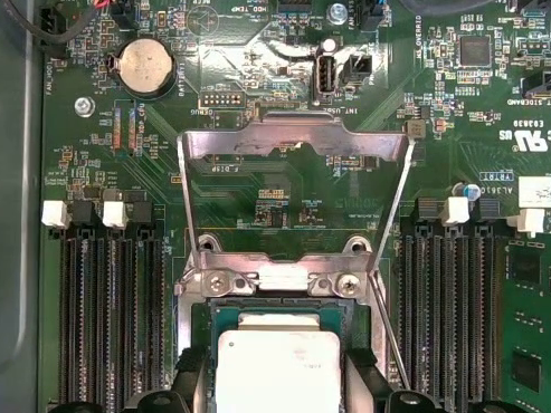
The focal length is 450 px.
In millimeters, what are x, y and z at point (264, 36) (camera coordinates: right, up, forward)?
(-4, 64, 165)

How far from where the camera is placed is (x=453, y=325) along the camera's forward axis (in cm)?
16.5

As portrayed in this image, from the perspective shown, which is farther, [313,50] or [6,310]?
[313,50]

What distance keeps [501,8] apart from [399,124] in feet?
0.194

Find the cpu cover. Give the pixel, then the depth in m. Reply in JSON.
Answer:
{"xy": [298, 137], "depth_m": 0.164}

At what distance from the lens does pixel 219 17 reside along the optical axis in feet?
0.538

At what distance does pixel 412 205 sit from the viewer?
167mm

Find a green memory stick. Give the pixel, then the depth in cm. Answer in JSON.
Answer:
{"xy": [528, 336], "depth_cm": 14.9}

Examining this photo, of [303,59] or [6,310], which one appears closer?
[6,310]

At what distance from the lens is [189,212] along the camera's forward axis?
161 millimetres

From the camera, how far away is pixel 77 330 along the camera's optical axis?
0.523ft

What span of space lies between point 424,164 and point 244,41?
81mm

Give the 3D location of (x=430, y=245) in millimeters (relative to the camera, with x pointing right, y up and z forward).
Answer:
(56, -14, 164)

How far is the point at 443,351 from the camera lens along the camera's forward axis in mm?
164

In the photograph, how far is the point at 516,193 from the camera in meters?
0.169

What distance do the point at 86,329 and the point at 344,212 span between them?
104mm

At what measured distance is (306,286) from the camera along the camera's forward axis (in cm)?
15.9
